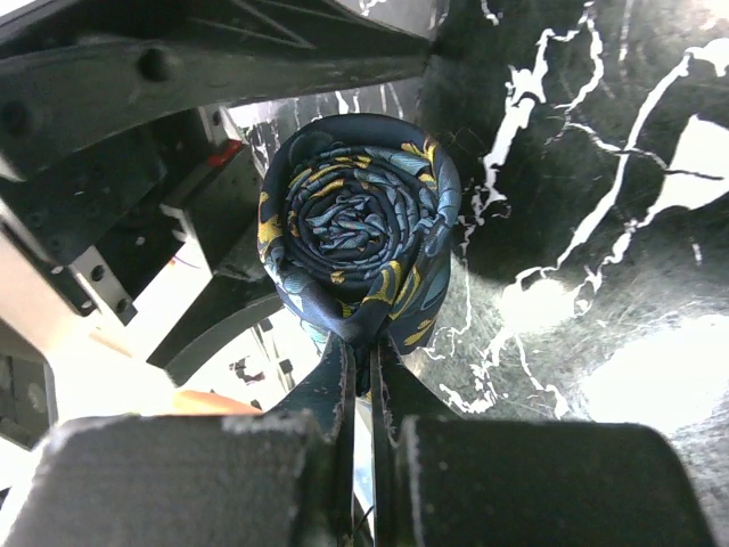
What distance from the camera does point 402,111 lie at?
17.3 centimetres

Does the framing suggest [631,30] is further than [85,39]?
No

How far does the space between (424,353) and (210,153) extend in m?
0.152

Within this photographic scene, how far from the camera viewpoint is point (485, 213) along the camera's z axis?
0.152 metres

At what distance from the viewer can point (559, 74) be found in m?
0.105

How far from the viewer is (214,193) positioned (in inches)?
7.26

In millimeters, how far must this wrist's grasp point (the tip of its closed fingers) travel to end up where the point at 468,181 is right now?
64

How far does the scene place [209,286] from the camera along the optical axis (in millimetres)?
198

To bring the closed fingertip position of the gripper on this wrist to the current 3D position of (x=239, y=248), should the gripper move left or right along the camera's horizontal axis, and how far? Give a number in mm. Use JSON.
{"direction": "left", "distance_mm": 58}

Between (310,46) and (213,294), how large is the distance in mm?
113

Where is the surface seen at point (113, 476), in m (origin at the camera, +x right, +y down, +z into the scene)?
(-0.018, 0.014, 0.032)

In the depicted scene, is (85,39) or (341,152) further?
(341,152)

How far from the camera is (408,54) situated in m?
0.134

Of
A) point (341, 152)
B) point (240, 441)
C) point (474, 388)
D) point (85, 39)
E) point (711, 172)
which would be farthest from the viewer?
point (474, 388)

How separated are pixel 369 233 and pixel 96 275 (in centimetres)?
9.8

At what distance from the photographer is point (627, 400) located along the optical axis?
12.7 cm

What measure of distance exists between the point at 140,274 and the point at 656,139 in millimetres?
179

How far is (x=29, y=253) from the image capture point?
0.430ft

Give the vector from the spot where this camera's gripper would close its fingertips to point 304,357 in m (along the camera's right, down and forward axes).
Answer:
(-0.101, 0.107, 0.567)

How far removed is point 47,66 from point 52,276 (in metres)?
0.074

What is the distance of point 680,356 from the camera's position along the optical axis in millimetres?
106

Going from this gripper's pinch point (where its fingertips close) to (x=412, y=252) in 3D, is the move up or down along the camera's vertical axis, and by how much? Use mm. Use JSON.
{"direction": "up", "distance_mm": 27}

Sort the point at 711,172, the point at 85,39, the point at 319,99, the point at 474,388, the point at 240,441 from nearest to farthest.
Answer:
1. the point at 240,441
2. the point at 711,172
3. the point at 85,39
4. the point at 474,388
5. the point at 319,99

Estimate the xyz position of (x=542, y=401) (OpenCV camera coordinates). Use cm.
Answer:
(6.5, 4.6, 16.6)

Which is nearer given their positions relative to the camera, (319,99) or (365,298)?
(365,298)

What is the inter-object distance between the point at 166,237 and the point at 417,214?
0.111 metres

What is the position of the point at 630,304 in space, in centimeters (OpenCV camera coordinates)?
(6.7, 0.7, 11.3)
